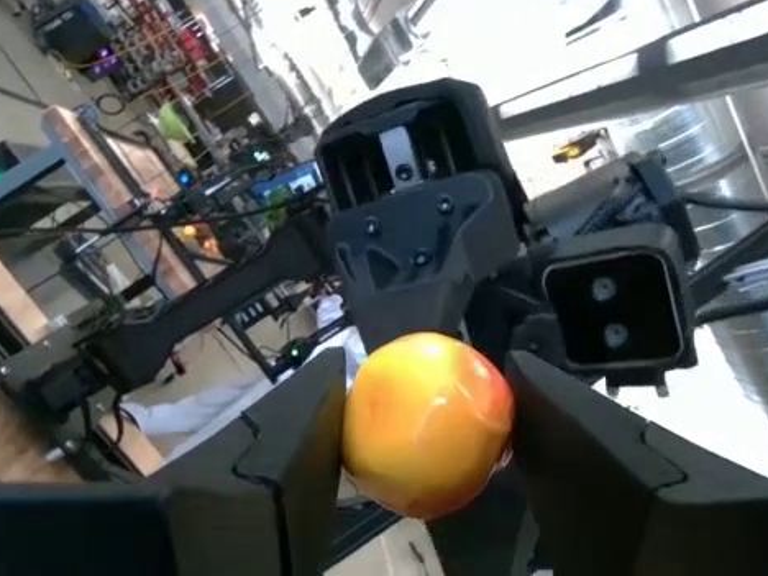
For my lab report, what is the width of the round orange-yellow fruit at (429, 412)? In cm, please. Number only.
2.8

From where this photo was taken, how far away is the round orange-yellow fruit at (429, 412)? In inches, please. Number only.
3.5

